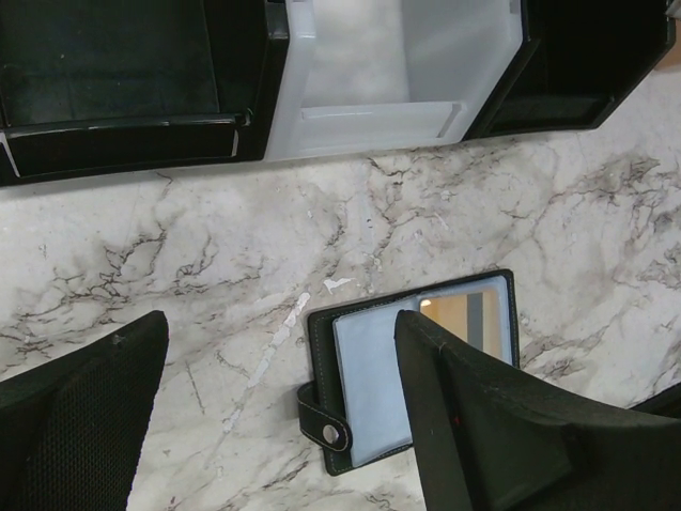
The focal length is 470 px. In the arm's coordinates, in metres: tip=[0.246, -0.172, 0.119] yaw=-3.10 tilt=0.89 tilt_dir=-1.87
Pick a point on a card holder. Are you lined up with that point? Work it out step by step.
Card holder: at (376, 390)
Going straight down, the gripper lands at: (209, 286)
Offset right in the image: about 0.099 m
Offset up in the image: about -0.067 m
Image right, in the arm's axes = (cos(yaw), sin(yaw)) = (cos(-3.10), sin(-3.10)) = (-0.999, -0.042)
Image up, in the arm's axes = (-sin(yaw), cos(yaw)) = (0.042, -0.999)
Move = offset right * image right + offset up * image up = 0.099 * (-0.999, -0.042) + (-0.067) * (0.042, -0.999) = (-0.102, 0.063) m
Target = tip + move = (0.246, -0.172) + (-0.102, 0.063) = (0.144, -0.109) m
Distance to move = sqrt((-0.102)^2 + 0.063^2) = 0.120 m
Lined up (within 0.02 m)? 0.120 >= 0.02, so no
